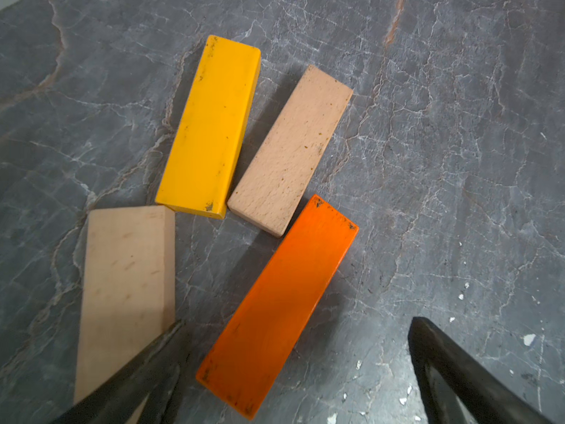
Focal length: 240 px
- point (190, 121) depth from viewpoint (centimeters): 12
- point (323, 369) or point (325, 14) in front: point (323, 369)
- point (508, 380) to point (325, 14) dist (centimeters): 24
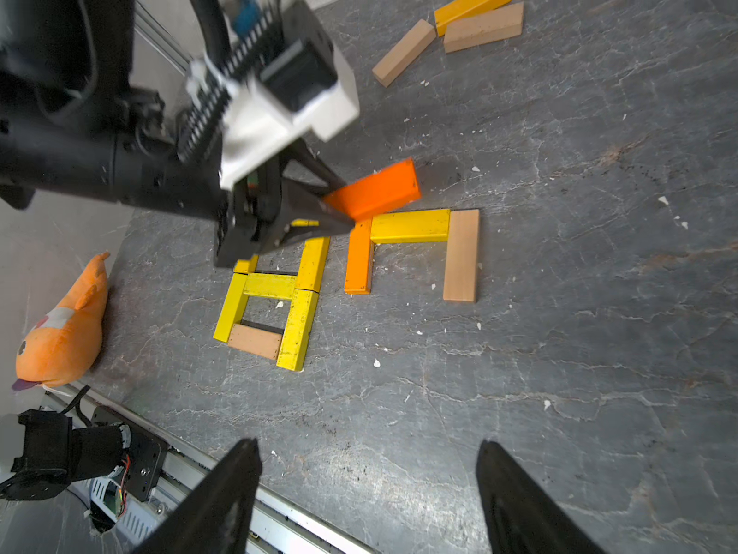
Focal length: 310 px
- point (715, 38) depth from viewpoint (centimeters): 27
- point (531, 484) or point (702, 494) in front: point (531, 484)
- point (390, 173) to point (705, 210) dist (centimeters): 25
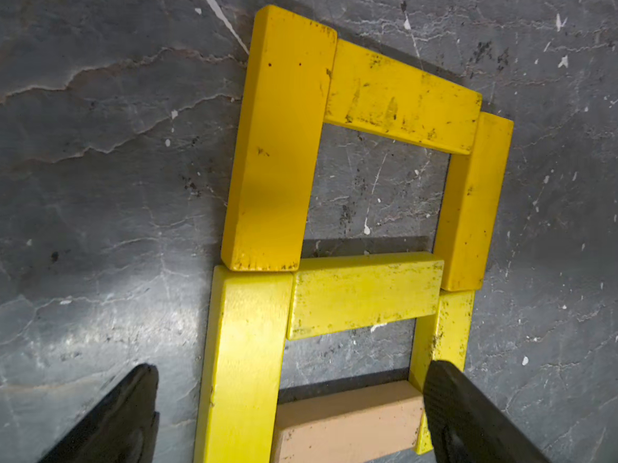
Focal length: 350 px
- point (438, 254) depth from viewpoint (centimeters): 20
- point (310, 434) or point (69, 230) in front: point (69, 230)
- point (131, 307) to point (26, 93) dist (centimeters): 8
